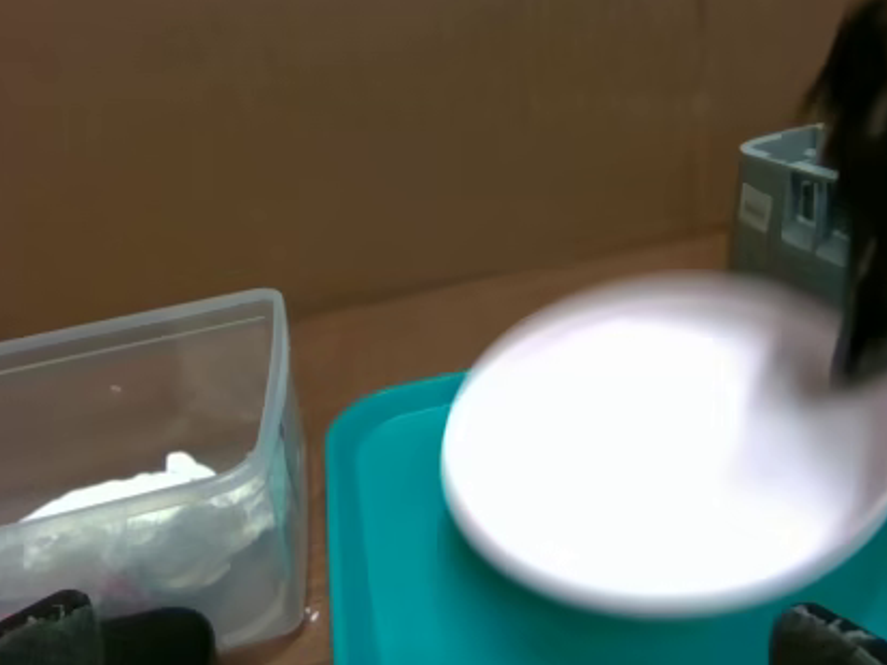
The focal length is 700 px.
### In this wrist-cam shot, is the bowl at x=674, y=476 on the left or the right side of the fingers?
Right!

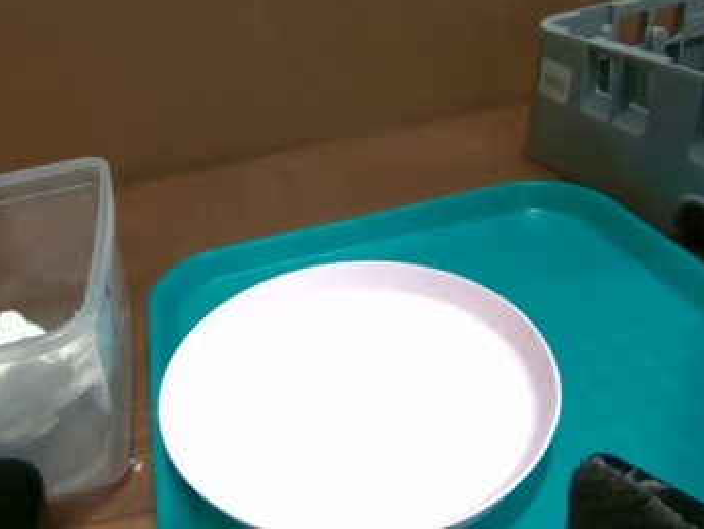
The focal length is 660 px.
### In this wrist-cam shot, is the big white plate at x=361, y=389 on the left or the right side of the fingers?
Right!

